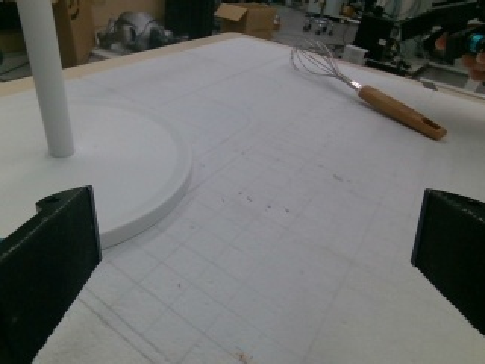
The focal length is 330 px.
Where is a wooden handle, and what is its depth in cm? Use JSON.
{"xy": [388, 105], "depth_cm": 41.9}
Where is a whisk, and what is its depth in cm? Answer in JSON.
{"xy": [312, 59], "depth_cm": 62.4}
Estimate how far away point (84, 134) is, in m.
0.286
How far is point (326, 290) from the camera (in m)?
0.194
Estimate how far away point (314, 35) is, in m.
3.592
